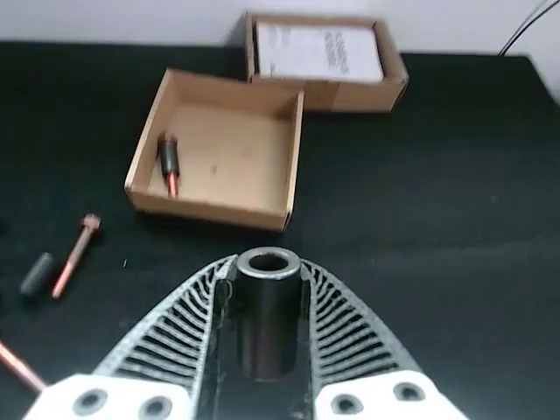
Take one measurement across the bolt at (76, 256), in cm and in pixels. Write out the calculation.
True size ≈ 7.8 cm
Opposite edges: (60, 296), (94, 215)
Apparent size = √((94 - 60)² + (296 - 215)²) = 88 px
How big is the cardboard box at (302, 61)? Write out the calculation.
True size ≈ 19.4 cm
Opposite edges: (246, 59), (404, 66)
Apparent size = √((404 - 246)² + (66 - 59)²) = 158 px
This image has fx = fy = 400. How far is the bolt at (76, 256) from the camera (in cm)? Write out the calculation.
Depth = focal length · true size / apparent size = 400 · 7.8 / 88 = 35.5 cm
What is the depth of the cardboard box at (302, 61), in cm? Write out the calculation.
Depth = focal length · true size / apparent size = 400 · 19.4 / 158 = 49.1 cm
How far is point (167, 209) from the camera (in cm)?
40.3
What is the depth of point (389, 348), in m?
0.090
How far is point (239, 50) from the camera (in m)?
0.560
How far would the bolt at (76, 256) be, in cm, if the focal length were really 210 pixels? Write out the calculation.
Depth = focal length · true size / apparent size = 210 · 7.8 / 88 = 18.6 cm
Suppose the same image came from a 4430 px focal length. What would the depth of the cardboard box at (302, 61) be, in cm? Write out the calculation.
Depth = focal length · true size / apparent size = 4430 · 19.4 / 158 = 543.9 cm
